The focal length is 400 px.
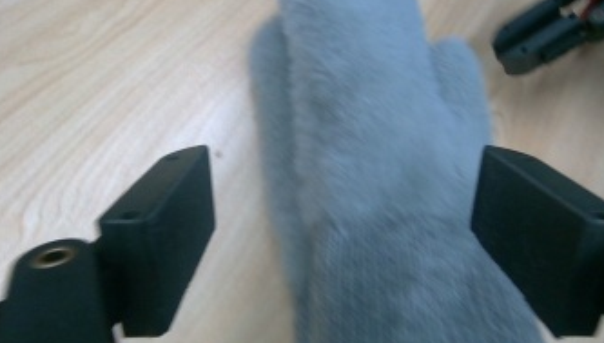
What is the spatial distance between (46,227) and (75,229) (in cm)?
1.3

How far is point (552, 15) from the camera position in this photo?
22.2 centimetres

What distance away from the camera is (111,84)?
8.83 inches

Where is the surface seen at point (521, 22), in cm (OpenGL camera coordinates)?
(12.8, 8.7, -22.5)

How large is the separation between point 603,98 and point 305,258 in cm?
23.9

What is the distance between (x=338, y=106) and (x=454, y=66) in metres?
0.091

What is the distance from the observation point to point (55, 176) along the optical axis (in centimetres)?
19.7

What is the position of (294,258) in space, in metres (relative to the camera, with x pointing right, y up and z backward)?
(-0.003, -0.042, -0.189)

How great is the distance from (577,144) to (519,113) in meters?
0.041

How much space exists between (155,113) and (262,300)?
0.382ft

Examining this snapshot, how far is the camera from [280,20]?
26.1 centimetres

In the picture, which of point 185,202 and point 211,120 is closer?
point 185,202

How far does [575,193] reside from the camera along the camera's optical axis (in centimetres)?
7.6

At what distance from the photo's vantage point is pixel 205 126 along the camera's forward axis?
8.60 inches

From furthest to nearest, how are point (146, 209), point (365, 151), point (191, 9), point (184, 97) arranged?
point (191, 9)
point (184, 97)
point (365, 151)
point (146, 209)

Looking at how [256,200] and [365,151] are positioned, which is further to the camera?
[256,200]

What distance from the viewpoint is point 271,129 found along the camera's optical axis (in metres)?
0.222

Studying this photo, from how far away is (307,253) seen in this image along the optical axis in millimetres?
188

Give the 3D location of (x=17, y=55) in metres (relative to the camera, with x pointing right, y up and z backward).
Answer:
(-0.159, 0.065, -0.227)

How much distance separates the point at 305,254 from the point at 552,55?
0.176m

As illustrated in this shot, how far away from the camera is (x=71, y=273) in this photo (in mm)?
68

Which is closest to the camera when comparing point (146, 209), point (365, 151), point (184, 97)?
point (146, 209)

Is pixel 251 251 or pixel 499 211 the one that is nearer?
pixel 499 211
